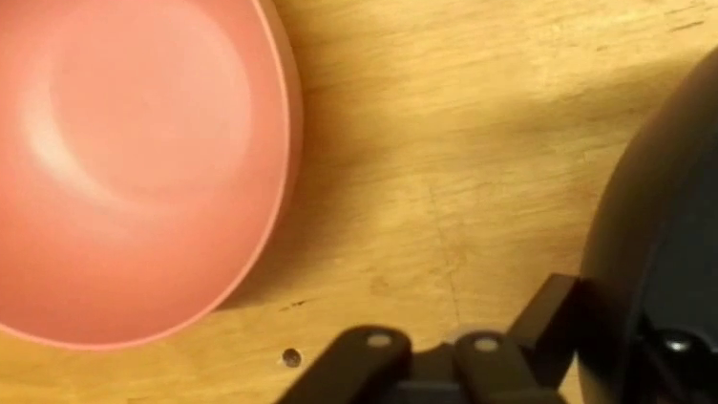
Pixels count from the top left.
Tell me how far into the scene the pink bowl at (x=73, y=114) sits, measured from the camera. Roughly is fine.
It's roughly 32 centimetres from the lens.
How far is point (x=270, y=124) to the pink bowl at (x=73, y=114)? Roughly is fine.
Somewhere around 9 centimetres.
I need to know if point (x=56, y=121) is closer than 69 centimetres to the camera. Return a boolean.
true
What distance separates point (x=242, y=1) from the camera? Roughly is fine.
The depth is 28 centimetres.
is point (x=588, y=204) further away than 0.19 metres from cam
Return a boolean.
true
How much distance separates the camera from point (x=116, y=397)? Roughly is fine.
It's about 36 centimetres away.
